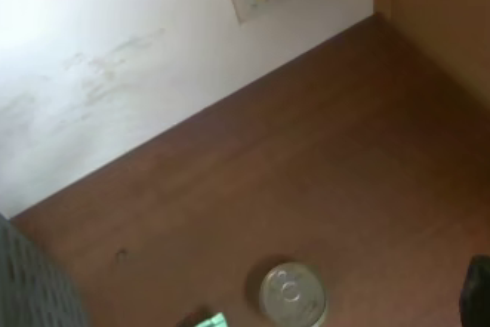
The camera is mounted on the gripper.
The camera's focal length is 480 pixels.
Prompt: What is the depth value of the can?
Response: About 53.0 cm from the camera.

Prompt: What gripper opening do I need for the can?
Response: About 7.6 cm.

